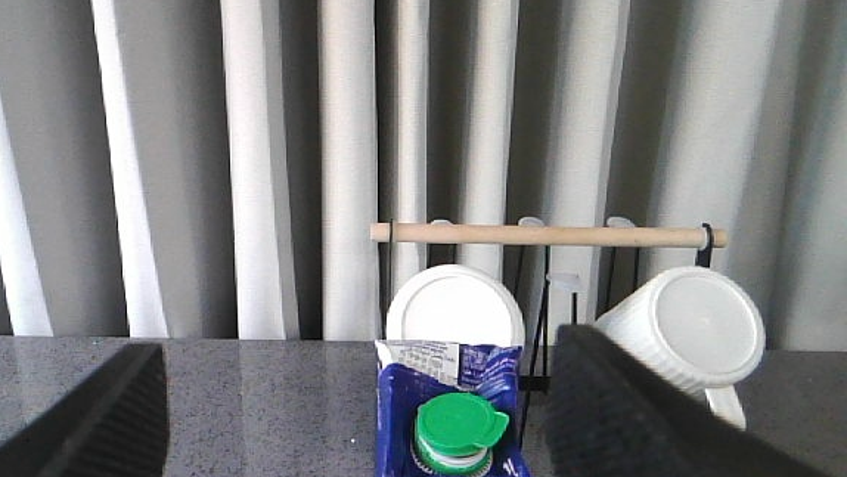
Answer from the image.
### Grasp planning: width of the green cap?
around 3.1 centimeters

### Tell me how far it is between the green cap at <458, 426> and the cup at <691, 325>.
around 23.6 centimeters

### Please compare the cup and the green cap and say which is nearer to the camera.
the green cap

